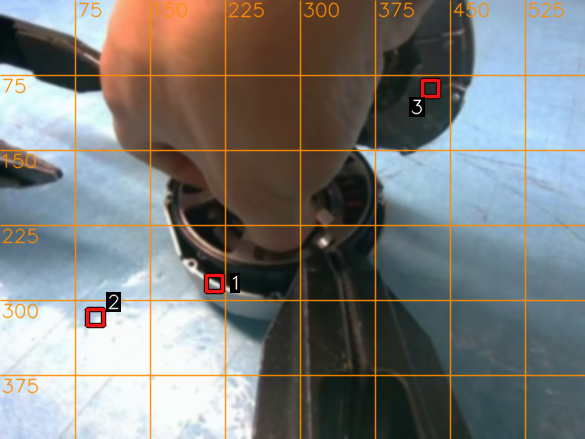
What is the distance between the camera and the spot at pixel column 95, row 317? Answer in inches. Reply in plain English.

The spot at pixel column 95, row 317 sits about 6.3 inches away.

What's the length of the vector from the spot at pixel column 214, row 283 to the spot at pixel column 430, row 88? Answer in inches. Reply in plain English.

I'd say 3.5 inches.

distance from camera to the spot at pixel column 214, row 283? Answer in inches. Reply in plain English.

Roughly 4.8 inches from the viewpoint.

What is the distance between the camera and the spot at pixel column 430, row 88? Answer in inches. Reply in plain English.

Roughly 4.0 inches from the viewpoint.

